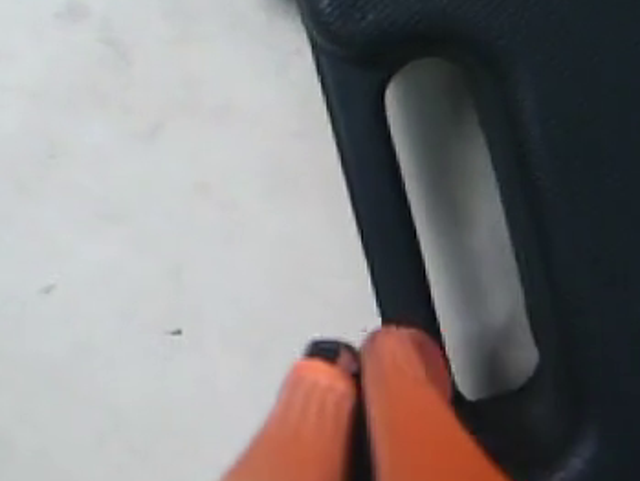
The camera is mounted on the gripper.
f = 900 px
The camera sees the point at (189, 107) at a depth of 26 cm.
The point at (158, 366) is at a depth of 27 cm.
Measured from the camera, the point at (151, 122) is 26 cm away.
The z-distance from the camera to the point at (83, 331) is 27 cm.
